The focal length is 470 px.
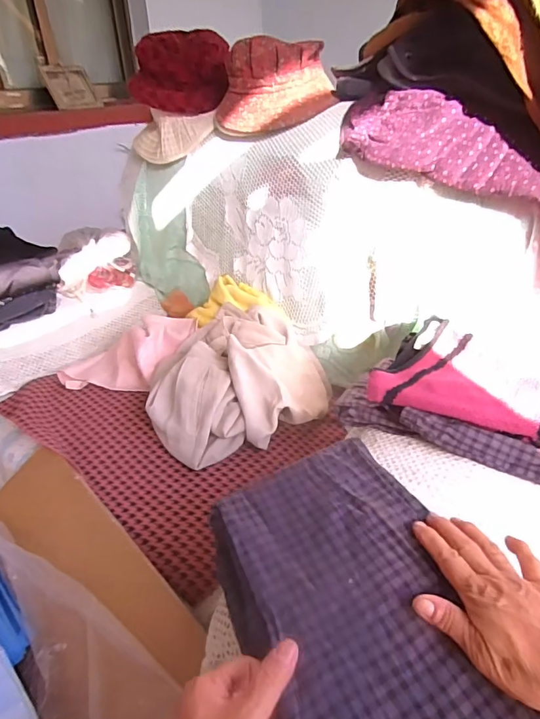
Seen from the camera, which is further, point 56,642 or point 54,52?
point 54,52

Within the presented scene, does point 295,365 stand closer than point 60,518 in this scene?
No

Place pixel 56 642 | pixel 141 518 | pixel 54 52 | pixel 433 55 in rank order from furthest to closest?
pixel 54 52 → pixel 433 55 → pixel 141 518 → pixel 56 642

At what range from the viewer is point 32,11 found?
2.09m

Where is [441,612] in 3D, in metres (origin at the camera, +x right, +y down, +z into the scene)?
(0.133, 0.197, 0.362)

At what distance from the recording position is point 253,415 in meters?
0.76

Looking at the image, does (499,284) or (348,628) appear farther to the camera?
(499,284)

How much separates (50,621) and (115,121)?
2.27 metres

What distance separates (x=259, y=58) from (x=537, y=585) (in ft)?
2.93

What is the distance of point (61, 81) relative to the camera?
7.034ft

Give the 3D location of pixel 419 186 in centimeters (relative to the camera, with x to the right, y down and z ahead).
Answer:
(23.7, -27.4, 73.7)

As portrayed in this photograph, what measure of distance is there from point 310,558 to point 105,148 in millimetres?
2343

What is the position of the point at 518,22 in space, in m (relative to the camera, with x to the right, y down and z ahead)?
(0.321, -0.435, 0.601)

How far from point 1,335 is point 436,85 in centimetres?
95.8

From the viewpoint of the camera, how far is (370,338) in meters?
0.87

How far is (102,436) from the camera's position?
80.6 cm

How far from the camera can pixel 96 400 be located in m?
0.89

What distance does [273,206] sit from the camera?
0.91 m

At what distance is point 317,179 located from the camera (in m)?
0.83

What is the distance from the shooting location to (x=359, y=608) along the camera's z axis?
38.4 centimetres

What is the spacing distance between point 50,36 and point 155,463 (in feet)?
7.51

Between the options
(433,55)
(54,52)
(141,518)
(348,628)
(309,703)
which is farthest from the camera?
(54,52)

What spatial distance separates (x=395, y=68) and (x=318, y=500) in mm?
746
